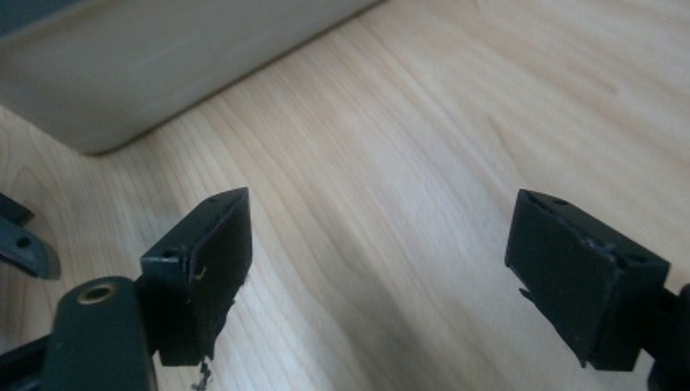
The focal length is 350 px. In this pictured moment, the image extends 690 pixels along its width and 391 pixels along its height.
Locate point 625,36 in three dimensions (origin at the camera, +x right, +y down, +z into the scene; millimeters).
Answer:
(152, -86, 188)

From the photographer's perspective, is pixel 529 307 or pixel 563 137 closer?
pixel 529 307

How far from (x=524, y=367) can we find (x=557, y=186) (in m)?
0.08

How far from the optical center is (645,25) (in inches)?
7.50

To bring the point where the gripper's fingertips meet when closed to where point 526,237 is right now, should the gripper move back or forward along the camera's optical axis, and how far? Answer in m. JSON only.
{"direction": "back", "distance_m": 0.024}

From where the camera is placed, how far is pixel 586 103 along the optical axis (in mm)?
171

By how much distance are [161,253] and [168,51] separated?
0.15 metres

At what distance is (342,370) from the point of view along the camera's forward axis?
128 mm

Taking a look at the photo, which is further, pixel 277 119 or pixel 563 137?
pixel 277 119

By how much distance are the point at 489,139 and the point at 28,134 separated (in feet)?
0.88

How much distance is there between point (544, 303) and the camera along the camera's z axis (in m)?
0.08

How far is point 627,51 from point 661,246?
111 mm

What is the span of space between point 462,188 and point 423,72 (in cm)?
7.6

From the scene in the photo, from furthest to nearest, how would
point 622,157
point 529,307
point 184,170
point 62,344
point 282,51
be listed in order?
1. point 282,51
2. point 184,170
3. point 622,157
4. point 529,307
5. point 62,344

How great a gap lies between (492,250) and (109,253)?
17.2 centimetres

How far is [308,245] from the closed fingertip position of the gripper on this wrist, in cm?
5.0

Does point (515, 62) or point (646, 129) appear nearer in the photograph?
point (646, 129)

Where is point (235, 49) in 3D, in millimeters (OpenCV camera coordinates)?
(-60, -81, 194)

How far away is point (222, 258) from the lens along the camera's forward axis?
0.257 ft

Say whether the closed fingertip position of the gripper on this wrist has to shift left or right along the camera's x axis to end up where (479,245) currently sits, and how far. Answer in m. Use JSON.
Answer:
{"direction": "right", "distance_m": 0.046}

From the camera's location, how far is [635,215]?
0.14 metres

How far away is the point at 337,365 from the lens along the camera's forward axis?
129mm

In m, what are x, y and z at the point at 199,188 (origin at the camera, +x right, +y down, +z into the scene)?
(-0.073, -0.004, 0.178)

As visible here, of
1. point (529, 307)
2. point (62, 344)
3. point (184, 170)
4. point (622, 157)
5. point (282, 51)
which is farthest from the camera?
point (282, 51)

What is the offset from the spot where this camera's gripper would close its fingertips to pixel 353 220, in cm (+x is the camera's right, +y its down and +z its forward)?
(-0.4, 0.3, 4.4)

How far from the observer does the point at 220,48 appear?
0.617ft

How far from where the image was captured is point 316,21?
0.21 metres
